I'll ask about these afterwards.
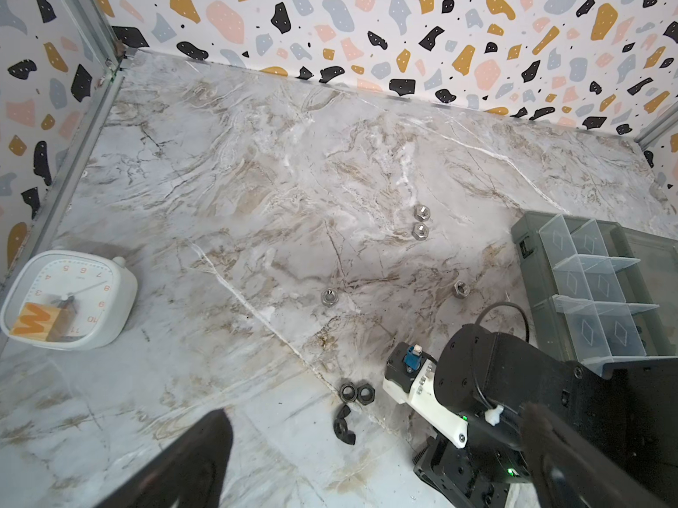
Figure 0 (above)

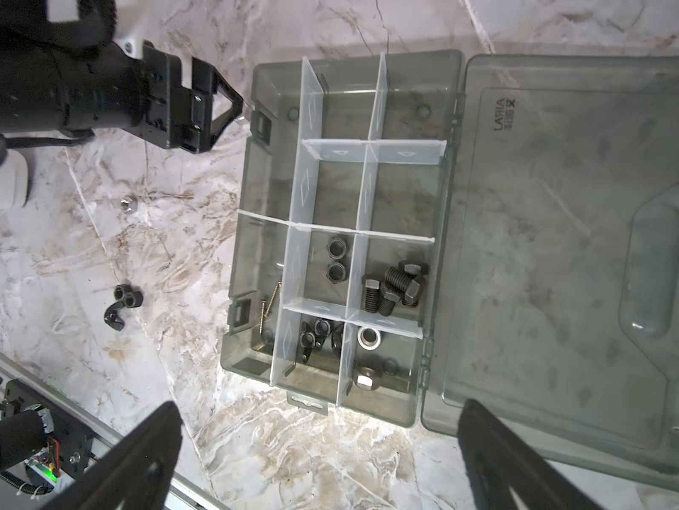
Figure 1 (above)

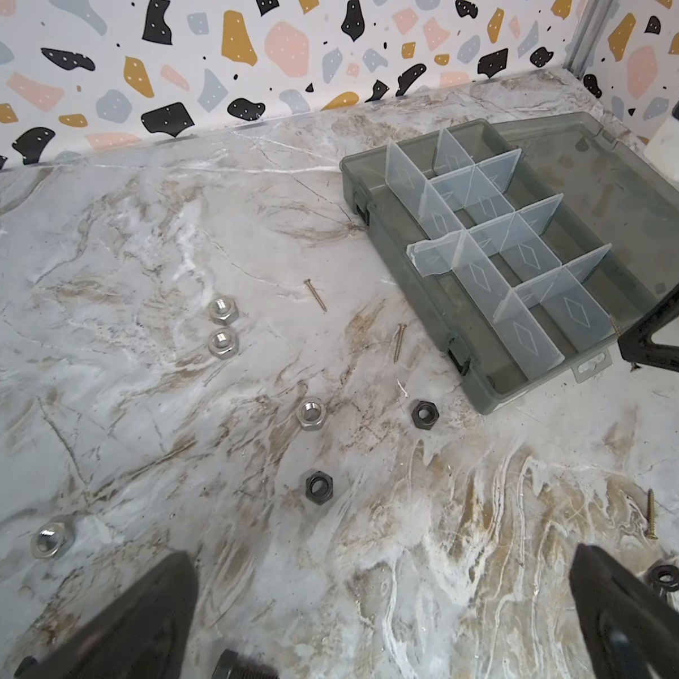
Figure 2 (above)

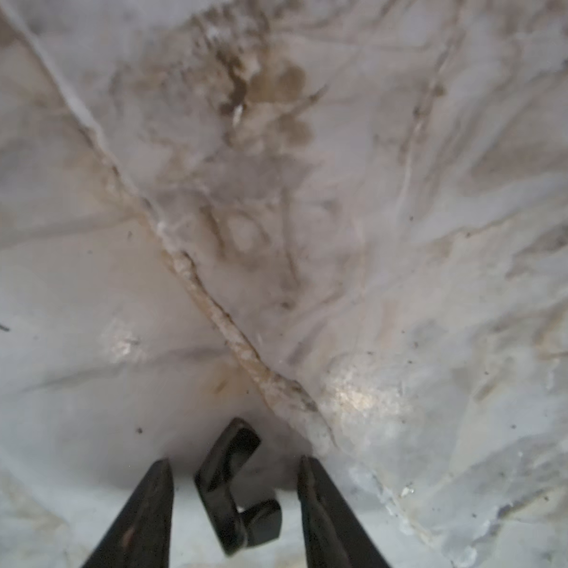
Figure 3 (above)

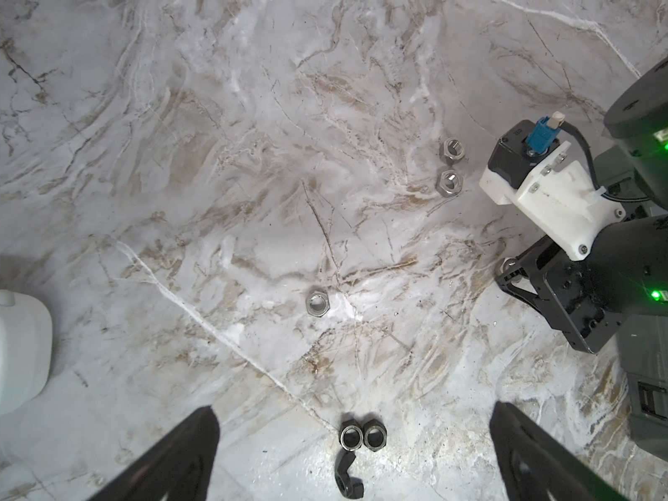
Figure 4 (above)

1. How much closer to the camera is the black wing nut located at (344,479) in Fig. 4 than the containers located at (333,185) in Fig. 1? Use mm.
67 millimeters
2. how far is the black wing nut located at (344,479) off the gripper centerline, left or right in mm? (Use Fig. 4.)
left by 9 millimeters
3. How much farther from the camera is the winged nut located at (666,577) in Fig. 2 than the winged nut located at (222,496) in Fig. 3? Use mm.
201 millimeters
